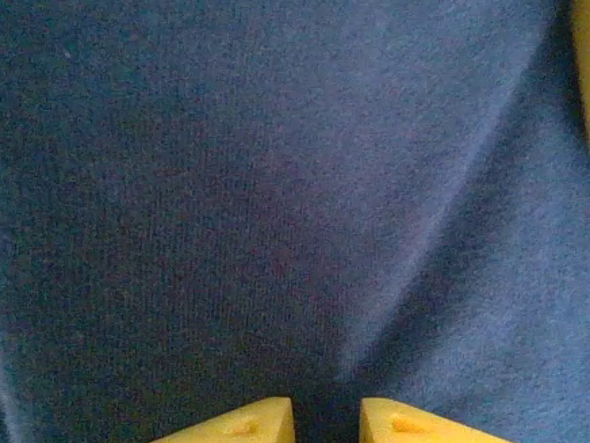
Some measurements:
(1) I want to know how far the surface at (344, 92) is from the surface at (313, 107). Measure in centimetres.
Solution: 0.7 cm.
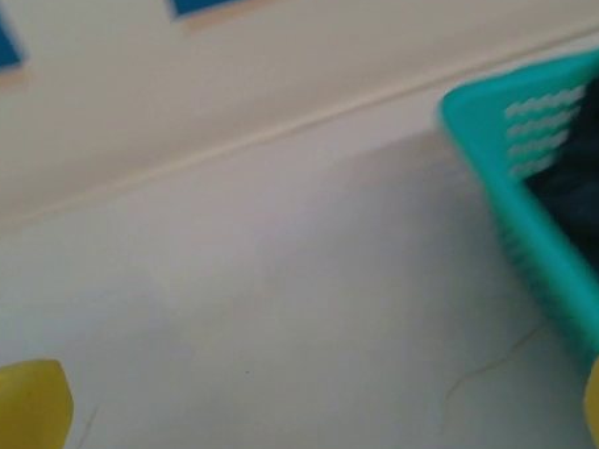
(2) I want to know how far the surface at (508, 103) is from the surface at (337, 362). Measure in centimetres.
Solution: 18.7 cm.
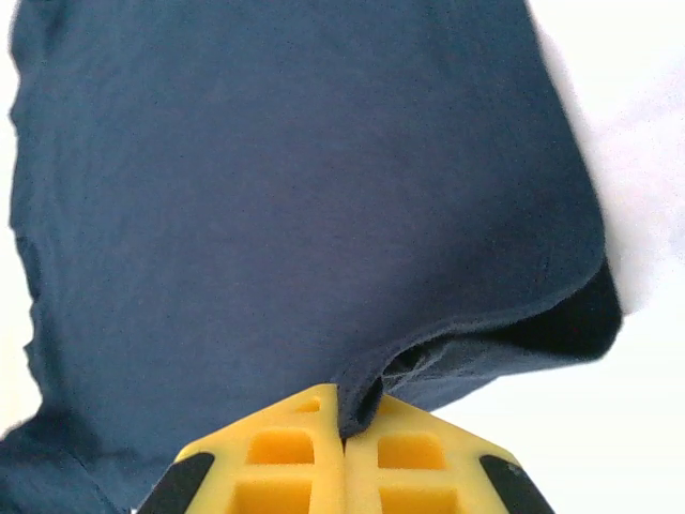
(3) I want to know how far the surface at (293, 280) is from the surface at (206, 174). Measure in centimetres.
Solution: 10.2 cm.
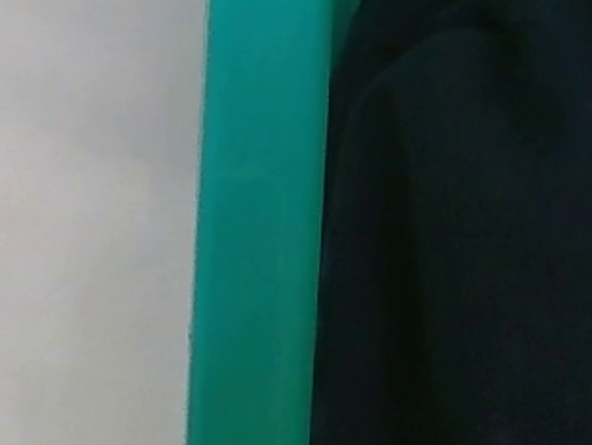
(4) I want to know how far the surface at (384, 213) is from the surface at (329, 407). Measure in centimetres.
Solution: 4.0 cm.
